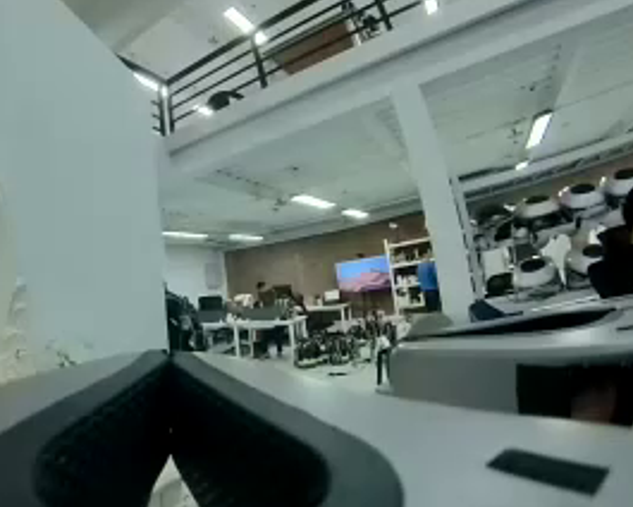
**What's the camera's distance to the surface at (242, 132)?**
It's about 129.5 in away.

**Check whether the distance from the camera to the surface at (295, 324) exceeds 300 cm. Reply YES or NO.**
YES

